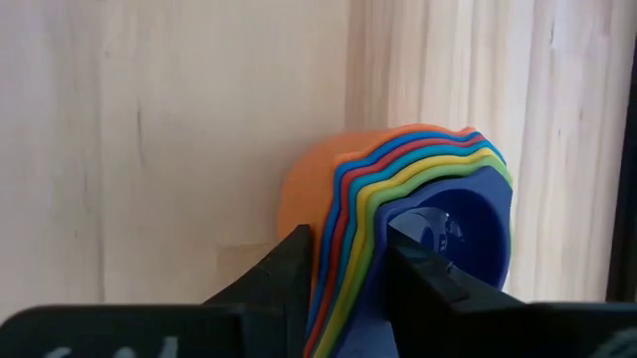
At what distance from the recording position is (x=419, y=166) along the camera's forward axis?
97mm

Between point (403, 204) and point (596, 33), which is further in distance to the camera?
point (596, 33)

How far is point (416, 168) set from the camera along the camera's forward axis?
9.7 centimetres

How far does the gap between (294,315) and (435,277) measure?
31 mm

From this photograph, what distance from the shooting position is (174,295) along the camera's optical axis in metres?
0.148

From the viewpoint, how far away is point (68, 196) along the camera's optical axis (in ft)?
0.420

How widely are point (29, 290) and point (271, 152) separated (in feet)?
0.367

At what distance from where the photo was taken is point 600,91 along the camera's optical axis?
0.262 m

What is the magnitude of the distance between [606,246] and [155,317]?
0.376 metres

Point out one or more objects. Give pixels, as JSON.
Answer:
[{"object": "measuring cups", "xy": [418, 208]}]

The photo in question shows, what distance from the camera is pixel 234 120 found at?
0.496 ft

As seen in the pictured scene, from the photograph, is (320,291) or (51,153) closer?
(320,291)

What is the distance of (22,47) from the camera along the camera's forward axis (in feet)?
0.390

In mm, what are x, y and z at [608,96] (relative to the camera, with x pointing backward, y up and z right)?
(-267, 70, 243)

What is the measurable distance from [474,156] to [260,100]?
9.7 cm

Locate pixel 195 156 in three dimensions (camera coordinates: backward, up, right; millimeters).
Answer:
(-146, 11, -54)

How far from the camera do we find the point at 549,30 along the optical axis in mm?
231
